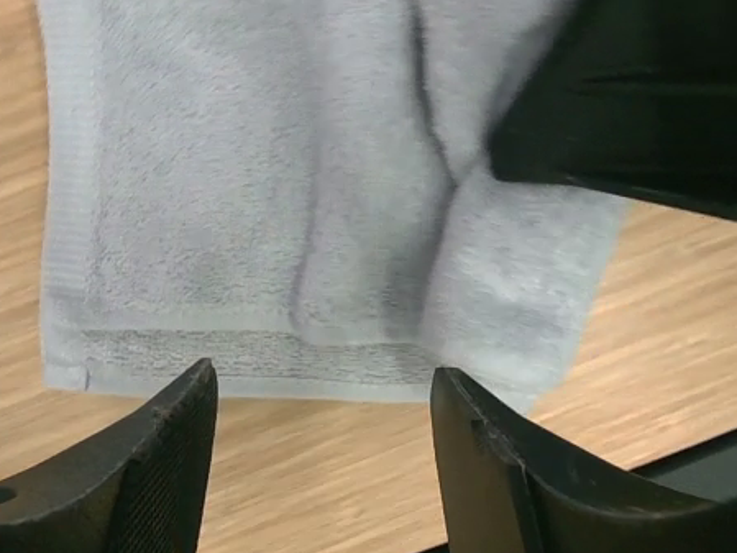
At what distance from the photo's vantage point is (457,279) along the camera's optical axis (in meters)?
0.178

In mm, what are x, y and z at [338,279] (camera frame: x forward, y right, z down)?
(197, -9, 1)

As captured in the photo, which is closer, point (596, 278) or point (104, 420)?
point (596, 278)

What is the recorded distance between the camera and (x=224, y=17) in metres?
0.199

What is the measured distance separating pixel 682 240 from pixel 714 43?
0.382 feet

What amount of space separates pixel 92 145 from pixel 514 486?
6.72 inches

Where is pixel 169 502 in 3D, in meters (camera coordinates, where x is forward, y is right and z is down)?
(0.102, -0.032, 0.037)

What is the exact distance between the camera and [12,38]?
197 mm

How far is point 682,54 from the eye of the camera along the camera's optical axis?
0.126 m

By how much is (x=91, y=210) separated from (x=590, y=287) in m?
0.154

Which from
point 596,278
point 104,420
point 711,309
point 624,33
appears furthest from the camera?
point 711,309

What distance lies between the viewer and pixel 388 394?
0.692 ft

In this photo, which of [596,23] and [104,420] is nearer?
[596,23]

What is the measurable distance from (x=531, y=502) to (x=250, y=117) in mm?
155

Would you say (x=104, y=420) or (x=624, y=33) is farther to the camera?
(x=104, y=420)

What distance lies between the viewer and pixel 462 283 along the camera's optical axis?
0.585 feet

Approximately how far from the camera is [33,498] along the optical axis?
7.2 centimetres

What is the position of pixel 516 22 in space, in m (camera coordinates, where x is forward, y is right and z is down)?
(0.162, 0.036, -0.062)

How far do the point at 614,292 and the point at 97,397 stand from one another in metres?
0.177

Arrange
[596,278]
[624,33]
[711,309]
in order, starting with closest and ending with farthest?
[624,33] → [596,278] → [711,309]

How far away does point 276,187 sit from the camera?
20.2cm

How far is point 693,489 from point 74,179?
0.772ft

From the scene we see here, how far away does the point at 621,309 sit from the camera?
0.734ft
